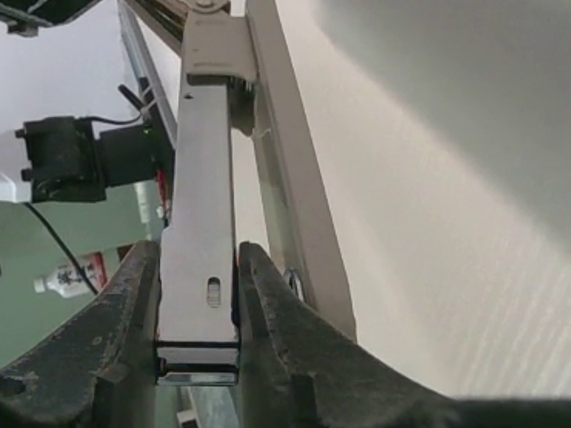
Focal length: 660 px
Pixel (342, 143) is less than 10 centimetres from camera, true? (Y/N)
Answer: N
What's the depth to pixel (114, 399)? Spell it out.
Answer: Seven centimetres
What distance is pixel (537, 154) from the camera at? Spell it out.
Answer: Fourteen centimetres
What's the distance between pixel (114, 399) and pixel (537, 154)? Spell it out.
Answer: Eleven centimetres
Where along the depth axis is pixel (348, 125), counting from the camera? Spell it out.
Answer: Twenty-three centimetres
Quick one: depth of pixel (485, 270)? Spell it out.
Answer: Seventeen centimetres
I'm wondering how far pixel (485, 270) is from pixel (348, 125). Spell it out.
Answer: Eight centimetres
